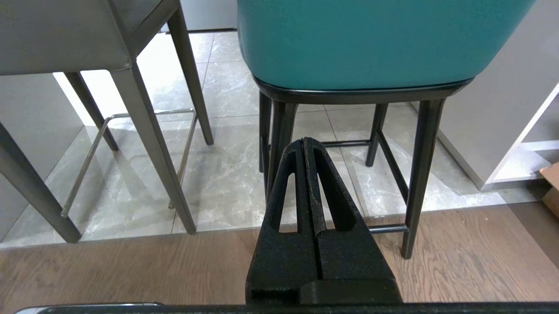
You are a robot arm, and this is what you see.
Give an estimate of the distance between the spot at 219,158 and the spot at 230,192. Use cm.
My estimate is 18.1 cm.
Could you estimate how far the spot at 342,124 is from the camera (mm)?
Around 1248 mm.
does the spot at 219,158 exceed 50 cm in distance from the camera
Yes.
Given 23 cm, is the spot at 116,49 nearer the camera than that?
No.
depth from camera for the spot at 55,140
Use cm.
About 110.1 cm.
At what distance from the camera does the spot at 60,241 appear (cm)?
84.2 cm from the camera.
